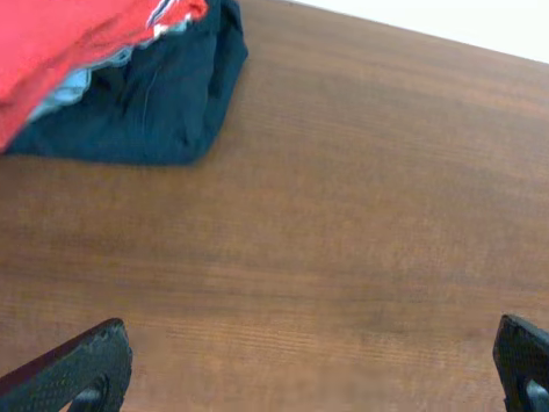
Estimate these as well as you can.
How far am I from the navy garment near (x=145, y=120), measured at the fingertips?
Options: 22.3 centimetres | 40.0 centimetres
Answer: 22.3 centimetres
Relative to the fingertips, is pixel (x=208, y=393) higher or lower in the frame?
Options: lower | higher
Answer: lower
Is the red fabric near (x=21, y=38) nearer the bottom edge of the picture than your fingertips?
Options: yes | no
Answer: no
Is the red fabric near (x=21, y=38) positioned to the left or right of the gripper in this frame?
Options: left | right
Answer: left
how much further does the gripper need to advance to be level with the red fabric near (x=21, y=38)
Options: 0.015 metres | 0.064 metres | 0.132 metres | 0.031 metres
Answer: 0.132 metres
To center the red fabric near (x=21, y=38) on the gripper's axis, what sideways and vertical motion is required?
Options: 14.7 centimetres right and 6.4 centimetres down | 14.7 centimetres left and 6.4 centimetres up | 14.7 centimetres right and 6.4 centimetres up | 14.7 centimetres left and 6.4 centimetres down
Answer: 14.7 centimetres left and 6.4 centimetres up
